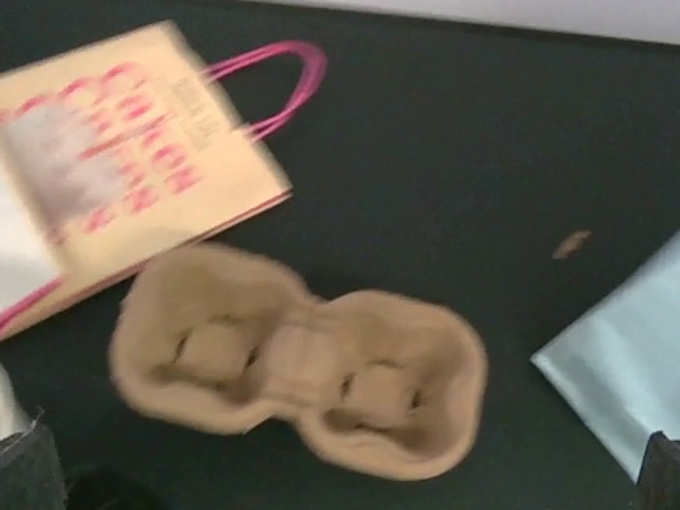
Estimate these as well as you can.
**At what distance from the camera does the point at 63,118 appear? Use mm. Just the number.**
490

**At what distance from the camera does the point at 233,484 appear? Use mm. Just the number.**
386

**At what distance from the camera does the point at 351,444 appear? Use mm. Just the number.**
353

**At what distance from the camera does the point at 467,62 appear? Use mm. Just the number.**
596

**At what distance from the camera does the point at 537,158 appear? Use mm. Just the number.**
546

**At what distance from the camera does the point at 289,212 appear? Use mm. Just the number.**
489

